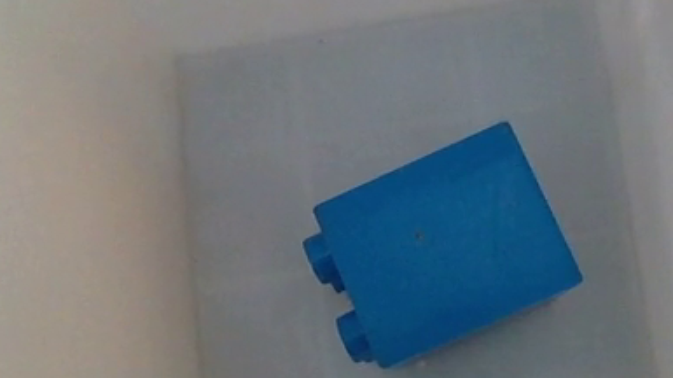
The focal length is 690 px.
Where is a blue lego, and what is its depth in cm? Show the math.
Location: (446, 245)
Edges: (341, 291), (546, 201)
Size in pixels = sqrt((546 - 341)^2 + (291 - 201)^2) = 224 px
True size: about 3.9 cm
Depth = focal length * true size / size in pixels = 690 * 3.9 / 224 = 12.0 cm
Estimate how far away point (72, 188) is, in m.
0.115
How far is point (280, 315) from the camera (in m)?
0.155
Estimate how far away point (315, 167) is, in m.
0.158
